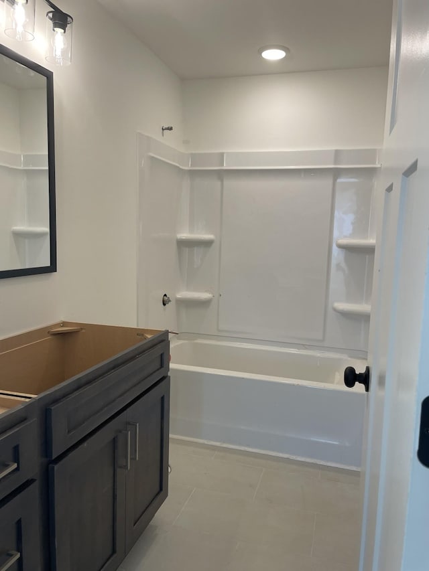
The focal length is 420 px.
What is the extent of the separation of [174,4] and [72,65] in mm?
652

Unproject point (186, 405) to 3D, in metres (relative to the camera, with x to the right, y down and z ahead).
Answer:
(-0.19, 0.80, 2.76)

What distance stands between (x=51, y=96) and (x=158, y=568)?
80.9 inches

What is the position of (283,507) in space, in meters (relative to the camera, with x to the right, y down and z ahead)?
(0.35, 1.12, 2.10)

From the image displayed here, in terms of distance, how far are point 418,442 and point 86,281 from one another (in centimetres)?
191

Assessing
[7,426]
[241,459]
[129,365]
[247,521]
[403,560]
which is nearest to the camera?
[403,560]

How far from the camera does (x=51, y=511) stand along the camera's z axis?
1.15 m

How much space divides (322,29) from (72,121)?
1.53m

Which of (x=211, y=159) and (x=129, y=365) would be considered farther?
(x=211, y=159)

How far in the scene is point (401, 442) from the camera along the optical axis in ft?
2.23

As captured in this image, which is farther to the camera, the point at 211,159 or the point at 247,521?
the point at 211,159

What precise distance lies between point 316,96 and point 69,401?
2.87 metres

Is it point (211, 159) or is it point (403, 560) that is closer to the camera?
point (403, 560)

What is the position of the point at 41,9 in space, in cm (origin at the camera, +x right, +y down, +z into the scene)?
(-72, -115, 174)

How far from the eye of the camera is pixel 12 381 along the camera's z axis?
163cm

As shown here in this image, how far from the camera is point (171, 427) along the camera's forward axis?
9.18 feet

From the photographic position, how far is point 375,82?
9.84 ft

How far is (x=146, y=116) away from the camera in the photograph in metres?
2.77

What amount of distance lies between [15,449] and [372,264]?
2.72 meters

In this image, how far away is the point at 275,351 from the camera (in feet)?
10.7

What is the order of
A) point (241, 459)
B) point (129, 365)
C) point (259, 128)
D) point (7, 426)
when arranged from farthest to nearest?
point (259, 128) → point (241, 459) → point (129, 365) → point (7, 426)

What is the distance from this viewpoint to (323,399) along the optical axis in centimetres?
252

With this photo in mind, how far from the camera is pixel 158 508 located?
1.84 meters
